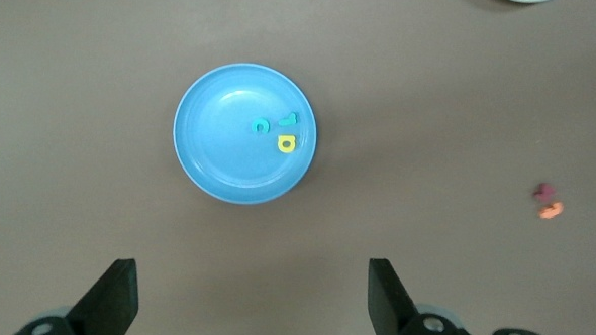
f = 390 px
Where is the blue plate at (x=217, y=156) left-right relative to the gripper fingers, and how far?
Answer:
left by 7.9 cm
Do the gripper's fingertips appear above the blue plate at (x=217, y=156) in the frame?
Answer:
no
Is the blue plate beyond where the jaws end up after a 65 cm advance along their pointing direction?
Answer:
no
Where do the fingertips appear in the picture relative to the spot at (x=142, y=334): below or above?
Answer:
above
